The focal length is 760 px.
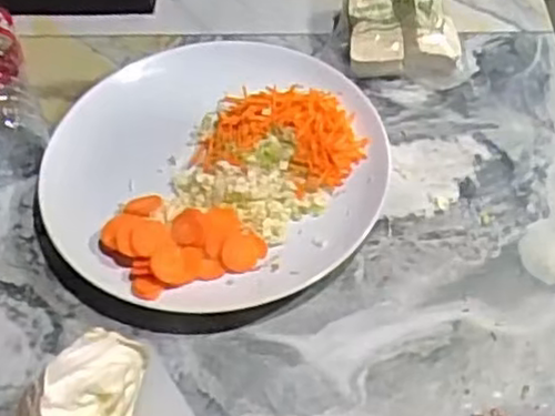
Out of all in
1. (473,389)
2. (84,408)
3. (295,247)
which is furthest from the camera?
(295,247)

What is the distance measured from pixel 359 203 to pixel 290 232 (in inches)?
2.33

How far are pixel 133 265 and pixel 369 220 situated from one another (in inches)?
7.07

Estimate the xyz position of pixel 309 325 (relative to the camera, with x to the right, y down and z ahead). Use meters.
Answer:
(0.023, 0.083, 0.547)

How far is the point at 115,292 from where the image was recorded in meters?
0.541

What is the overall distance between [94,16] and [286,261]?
1.102ft

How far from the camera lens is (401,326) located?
0.544 metres

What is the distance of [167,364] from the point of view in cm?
53.4

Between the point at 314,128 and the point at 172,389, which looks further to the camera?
the point at 314,128

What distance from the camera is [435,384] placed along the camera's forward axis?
51.7 centimetres

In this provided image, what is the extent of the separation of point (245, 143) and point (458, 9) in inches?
10.75

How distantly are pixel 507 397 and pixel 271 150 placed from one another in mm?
261

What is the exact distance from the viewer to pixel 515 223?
0.586 metres

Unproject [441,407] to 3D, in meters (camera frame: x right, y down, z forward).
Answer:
(0.109, 0.132, 0.508)

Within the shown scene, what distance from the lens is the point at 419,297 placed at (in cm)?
55.7

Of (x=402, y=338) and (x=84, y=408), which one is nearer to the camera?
(x=84, y=408)

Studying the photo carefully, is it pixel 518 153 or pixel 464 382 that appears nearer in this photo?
pixel 464 382

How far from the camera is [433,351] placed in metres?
0.532

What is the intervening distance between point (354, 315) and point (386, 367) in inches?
1.78

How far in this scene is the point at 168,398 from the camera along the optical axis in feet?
1.702

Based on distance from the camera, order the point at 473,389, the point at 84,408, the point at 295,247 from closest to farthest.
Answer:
the point at 84,408, the point at 473,389, the point at 295,247

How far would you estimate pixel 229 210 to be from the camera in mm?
577

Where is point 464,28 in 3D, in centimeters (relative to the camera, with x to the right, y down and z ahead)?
(18.1, -17.3, 70.9)
